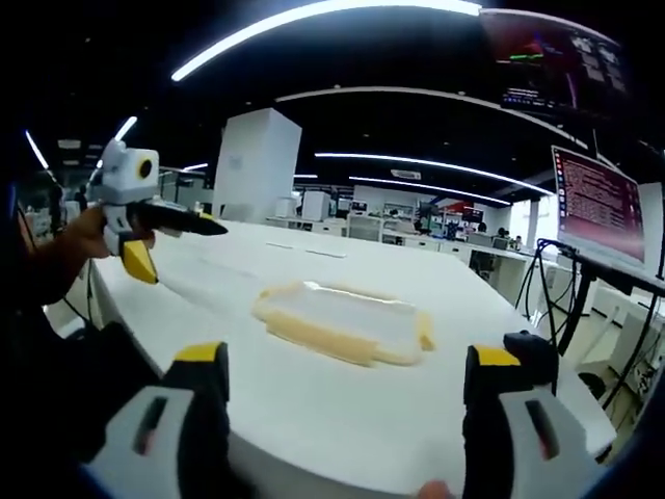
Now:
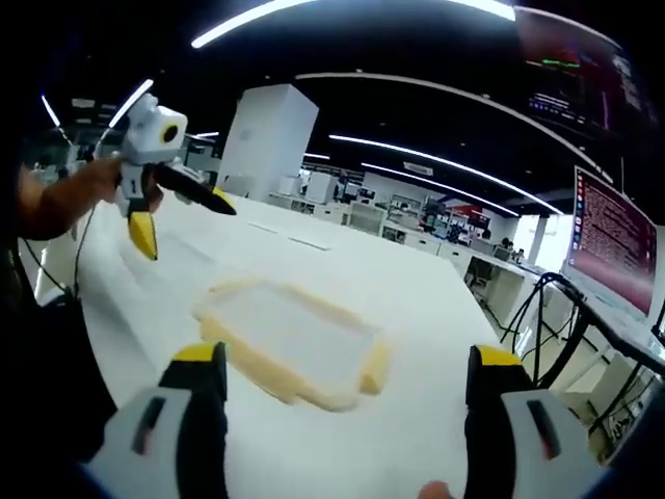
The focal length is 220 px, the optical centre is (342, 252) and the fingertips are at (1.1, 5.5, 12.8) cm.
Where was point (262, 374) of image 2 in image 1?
[340, 350]
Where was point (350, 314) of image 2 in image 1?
[390, 298]
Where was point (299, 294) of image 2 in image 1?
[343, 290]
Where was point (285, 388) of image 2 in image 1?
[361, 356]
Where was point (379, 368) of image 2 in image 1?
[429, 332]
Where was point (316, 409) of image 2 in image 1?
[389, 366]
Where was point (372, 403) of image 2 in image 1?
[431, 359]
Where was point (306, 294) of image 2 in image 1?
[347, 289]
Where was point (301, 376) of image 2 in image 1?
[373, 343]
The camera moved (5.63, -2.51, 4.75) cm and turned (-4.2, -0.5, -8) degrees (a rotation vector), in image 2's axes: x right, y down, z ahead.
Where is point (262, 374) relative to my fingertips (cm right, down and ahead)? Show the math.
Same point in image 1: (340, 350)
Lens distortion: too large to triangulate
Estimated depth ≈ 15.2 cm
Right of the camera ≈ -6.6 cm
Down from the camera ≈ 10.1 cm
Offset = (right, down, depth) - fingertips = (-6.6, 10.1, 15.2) - (1.1, 5.5, 12.8) = (-7.7, 4.6, 2.4) cm
Between the fingers? no
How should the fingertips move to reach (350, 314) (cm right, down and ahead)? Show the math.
Same point in image 1: (390, 298)
Lens distortion: small
Without the rotation = (390, 298) rotated by (4.2, 0.5, 8) degrees = (386, 288)
Disparity in x = 386 - 350 = 36 px
Pixels from centre = 386 - 342 = 44 px
Depth = (focal length × move right - pixels from centre × move ahead) / disparity = (220 × 5.63 - 44 × 4.75) / 36 = (1238.6 - 209) / 36 = 1029.6 / 36 = 28.6 cm
Right of the camera ≈ 1.0 cm
Down from the camera ≈ 8.3 cm
Offset = (right, down, depth) - fingertips = (1.0, 8.3, 28.6) - (1.1, 5.5, 12.8) = (-0.1, 2.8, 15.8) cm
Between the fingers? no
